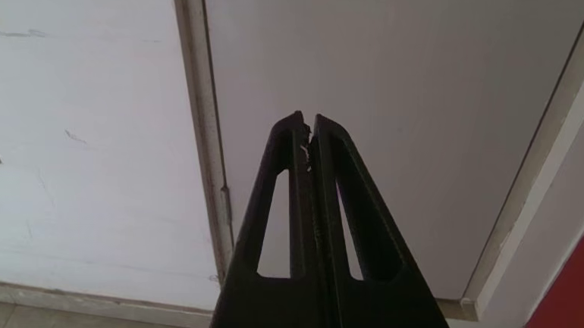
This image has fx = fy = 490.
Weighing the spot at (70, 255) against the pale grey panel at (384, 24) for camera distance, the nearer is the pale grey panel at (384, 24).
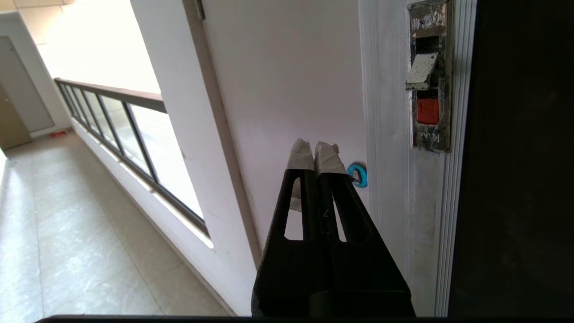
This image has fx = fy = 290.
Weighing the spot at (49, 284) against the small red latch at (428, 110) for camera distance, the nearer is the small red latch at (428, 110).
